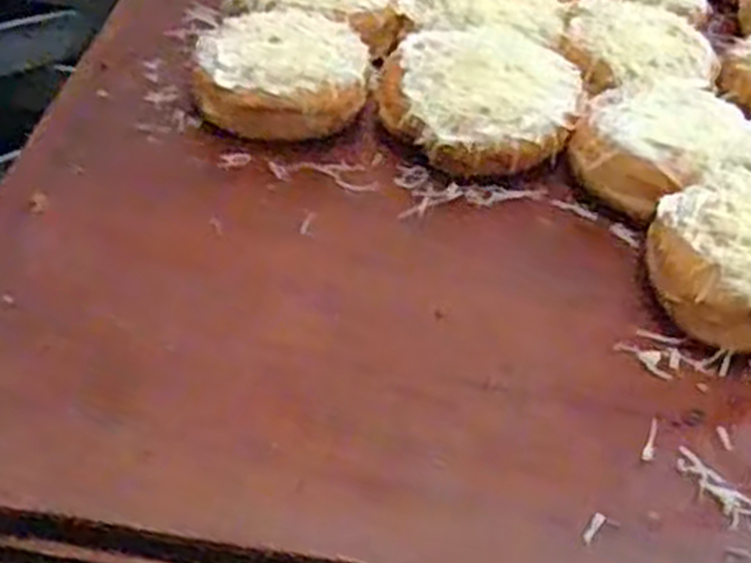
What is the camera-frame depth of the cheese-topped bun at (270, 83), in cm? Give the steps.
Edge pixels: (190, 74), (372, 74)
Actual span parallel to the image plane: about 9.2 cm
Apparent span = 372 - 190 = 182 px
Focal length: about 1020 px
Depth = focal length * actual span / apparent span = 1020 * 9.2 / 182 = 51.6 cm
